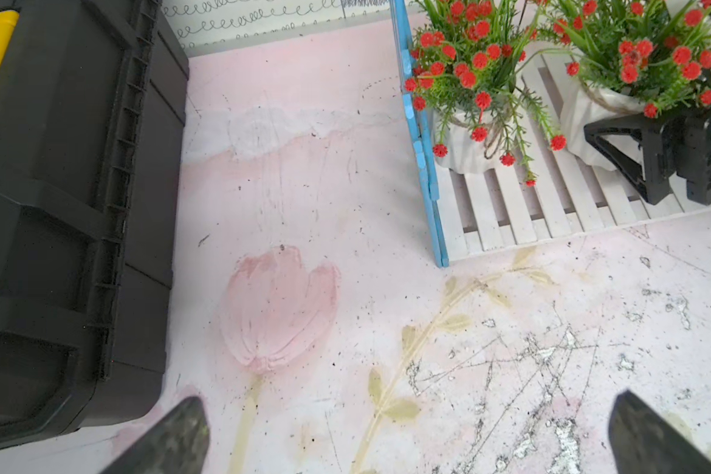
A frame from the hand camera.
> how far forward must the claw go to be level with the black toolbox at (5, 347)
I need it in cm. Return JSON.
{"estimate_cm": 9.4}
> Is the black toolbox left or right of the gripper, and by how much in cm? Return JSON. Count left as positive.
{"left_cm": 21.3}
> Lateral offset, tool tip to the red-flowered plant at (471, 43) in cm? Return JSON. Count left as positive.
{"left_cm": -4.0}
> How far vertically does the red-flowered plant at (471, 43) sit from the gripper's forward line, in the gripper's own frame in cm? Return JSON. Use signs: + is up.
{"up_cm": 4.6}
